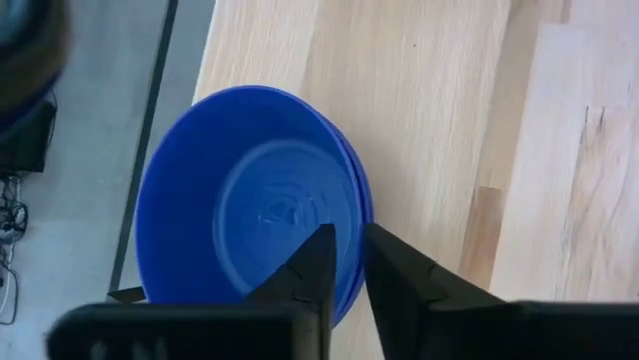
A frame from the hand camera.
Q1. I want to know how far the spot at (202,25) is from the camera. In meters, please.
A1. 1.639 meters

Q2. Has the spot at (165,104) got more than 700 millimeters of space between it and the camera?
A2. yes

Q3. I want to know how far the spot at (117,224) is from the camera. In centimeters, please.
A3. 174.7 centimeters

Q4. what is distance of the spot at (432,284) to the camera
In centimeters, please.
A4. 6.5 centimeters

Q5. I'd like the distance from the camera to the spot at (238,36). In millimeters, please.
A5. 237 millimeters

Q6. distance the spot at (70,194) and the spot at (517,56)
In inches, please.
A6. 94.3 inches

